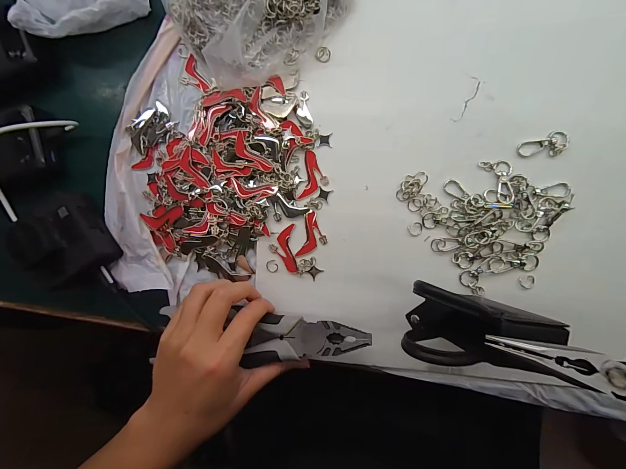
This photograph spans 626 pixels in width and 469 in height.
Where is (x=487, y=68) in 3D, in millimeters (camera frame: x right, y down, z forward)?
(154, -147, 256)

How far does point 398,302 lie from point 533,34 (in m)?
0.270

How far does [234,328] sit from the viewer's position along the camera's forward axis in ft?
0.749

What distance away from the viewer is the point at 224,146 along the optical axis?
284 mm

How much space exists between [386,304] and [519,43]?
0.265 metres

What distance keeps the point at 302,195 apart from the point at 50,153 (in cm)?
26.5

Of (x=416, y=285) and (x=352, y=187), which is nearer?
(x=416, y=285)

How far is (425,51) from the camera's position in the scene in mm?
263

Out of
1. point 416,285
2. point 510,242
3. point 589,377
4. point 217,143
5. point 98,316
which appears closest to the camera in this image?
point 589,377

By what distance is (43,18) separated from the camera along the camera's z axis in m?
0.275

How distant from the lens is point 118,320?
31.2 centimetres

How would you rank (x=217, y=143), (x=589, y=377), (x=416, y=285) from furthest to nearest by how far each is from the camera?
(x=217, y=143), (x=416, y=285), (x=589, y=377)

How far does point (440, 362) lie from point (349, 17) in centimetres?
30.0

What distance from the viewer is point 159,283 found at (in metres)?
0.280

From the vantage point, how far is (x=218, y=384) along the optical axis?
211mm

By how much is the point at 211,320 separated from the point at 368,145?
204 millimetres

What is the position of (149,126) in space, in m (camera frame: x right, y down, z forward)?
(-0.165, -0.109, 0.292)

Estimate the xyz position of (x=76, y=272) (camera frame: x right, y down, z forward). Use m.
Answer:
(-0.231, 0.037, 0.282)

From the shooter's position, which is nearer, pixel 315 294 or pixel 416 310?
pixel 416 310

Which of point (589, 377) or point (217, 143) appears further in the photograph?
point (217, 143)

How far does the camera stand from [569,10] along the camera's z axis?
0.261 m

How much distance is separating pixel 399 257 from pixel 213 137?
0.701 ft

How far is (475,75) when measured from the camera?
0.256 metres
